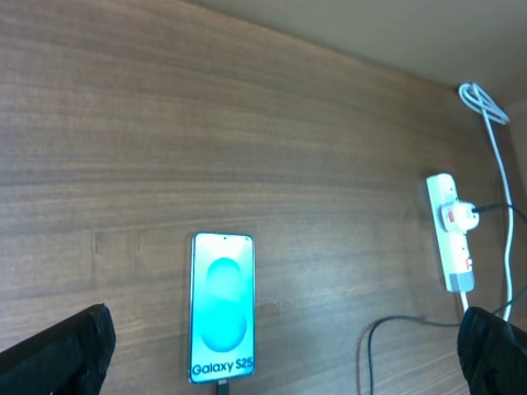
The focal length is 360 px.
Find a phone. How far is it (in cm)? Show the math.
Position in the image: (221, 340)
Edge pixels: (190, 308), (254, 308)
Size in the image = 254 - 190 = 64 px
True size ≈ 6.8 cm
Depth = focal length · true size / size in the image = 360 · 6.8 / 64 = 38.2 cm
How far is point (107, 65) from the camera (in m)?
0.363
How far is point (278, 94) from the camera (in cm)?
48.7
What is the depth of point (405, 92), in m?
0.669
